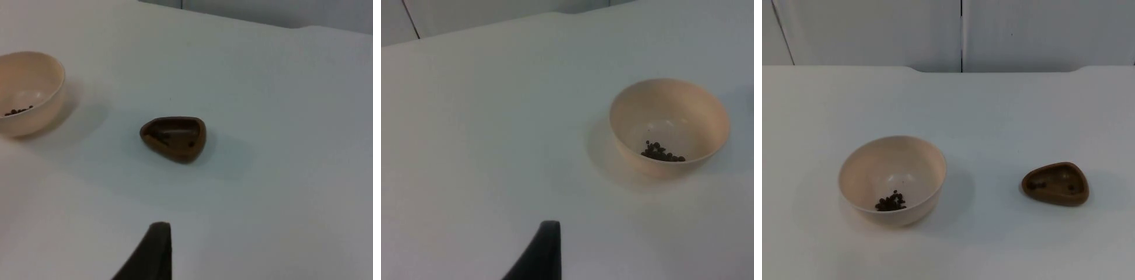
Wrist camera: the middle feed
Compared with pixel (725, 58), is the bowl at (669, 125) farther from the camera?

no

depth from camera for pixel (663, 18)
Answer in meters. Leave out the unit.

0.710

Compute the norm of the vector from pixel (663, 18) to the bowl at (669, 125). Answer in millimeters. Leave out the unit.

296

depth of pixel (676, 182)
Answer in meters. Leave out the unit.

0.463

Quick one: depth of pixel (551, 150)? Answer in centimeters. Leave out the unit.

50.7

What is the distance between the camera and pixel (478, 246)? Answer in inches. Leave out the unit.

16.5

